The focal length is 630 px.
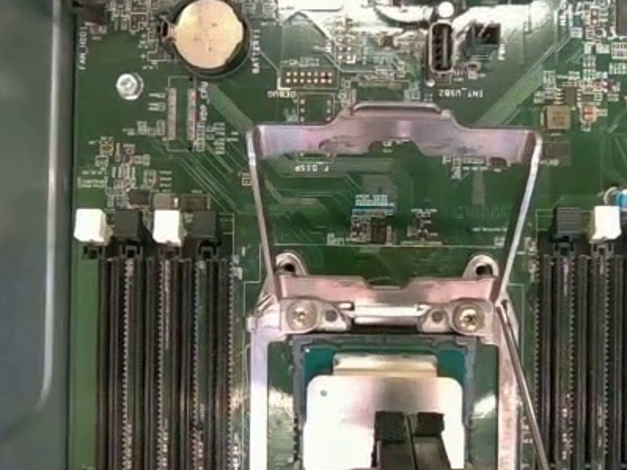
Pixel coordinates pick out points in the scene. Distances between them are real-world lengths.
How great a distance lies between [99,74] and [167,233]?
5.5 cm

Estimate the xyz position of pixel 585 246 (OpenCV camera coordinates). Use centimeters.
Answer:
(7.6, 0.3, 16.9)

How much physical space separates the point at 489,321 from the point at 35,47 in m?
0.143

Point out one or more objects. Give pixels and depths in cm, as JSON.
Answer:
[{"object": "cpu cover", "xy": [392, 134], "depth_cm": 17.6}]

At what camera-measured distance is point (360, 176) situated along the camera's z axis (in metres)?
0.178

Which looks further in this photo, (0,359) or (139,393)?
(139,393)

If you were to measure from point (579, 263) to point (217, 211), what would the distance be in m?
0.104

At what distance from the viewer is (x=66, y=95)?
0.601 ft

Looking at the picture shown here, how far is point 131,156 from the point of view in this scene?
0.184 m

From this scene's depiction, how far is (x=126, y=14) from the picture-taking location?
0.183 metres

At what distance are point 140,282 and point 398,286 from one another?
73 millimetres

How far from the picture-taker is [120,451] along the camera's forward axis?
18.6 cm

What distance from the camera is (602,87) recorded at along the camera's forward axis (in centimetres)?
17.1

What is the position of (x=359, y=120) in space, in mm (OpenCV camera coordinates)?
(13, -32, 174)

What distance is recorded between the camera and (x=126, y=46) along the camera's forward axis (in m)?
0.183

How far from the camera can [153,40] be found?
0.599 ft
